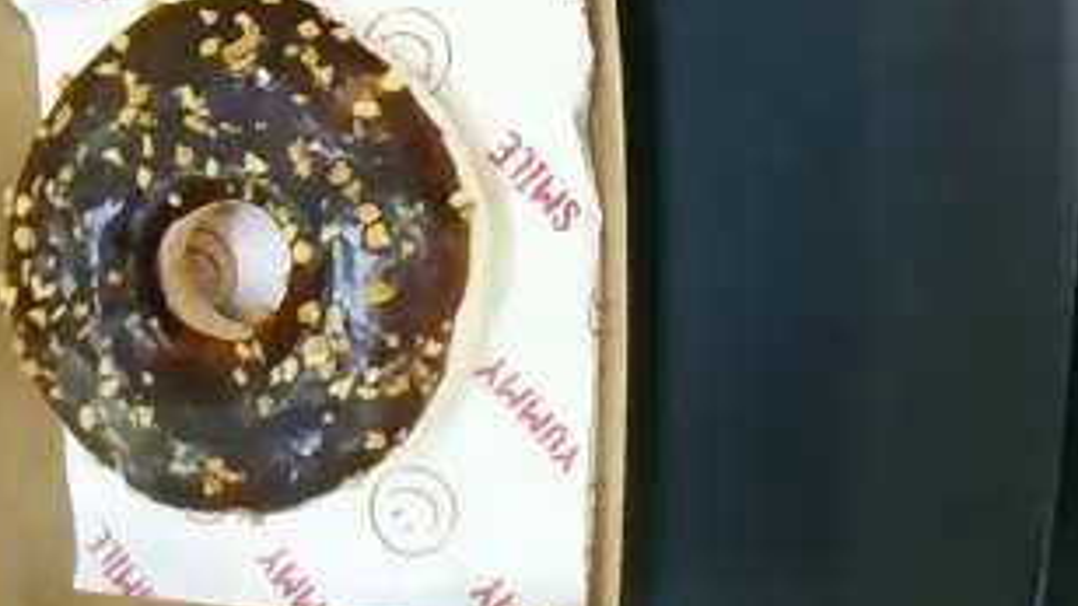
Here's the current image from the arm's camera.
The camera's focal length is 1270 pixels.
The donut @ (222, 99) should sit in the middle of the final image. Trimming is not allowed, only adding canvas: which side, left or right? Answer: left
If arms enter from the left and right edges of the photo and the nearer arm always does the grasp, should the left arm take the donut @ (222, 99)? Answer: yes
